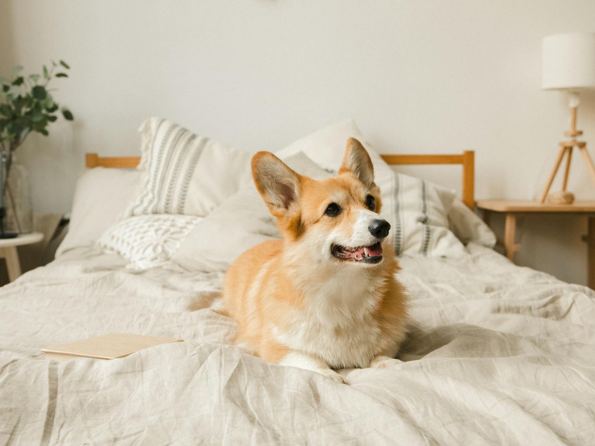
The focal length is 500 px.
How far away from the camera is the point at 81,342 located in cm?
103

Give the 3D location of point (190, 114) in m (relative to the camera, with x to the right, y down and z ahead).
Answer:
(-0.64, -0.65, 3.00)

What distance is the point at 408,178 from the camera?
2.34 metres

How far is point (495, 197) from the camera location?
117 inches

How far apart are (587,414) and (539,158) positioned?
2.51 meters

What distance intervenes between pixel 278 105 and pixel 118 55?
1.00 meters

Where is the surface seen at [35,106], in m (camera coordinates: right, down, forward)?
(-1.38, -0.62, 2.62)

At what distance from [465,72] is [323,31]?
0.86 m

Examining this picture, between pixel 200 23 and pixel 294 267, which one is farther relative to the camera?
pixel 200 23

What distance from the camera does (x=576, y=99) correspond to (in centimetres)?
265

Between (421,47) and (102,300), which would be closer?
(102,300)

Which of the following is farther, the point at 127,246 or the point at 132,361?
the point at 127,246

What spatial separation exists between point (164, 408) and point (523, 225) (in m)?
2.71

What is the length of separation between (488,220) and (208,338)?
7.11ft

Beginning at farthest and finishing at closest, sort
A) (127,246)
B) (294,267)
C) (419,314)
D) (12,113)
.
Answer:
(12,113), (127,246), (419,314), (294,267)

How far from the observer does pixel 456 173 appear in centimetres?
296

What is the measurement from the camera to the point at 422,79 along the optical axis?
115 inches

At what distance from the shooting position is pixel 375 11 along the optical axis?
9.43ft

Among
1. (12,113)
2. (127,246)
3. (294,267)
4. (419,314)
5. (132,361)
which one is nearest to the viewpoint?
(132,361)

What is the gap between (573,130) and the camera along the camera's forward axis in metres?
2.63

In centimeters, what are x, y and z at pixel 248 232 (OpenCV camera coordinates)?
(-19, 4, 194)

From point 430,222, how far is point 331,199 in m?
1.24

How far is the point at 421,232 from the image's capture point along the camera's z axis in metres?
2.16
